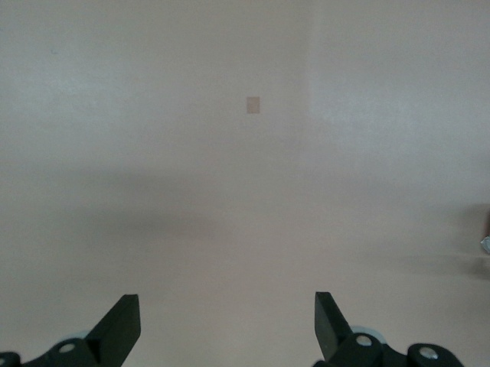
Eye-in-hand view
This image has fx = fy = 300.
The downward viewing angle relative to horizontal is 82°.
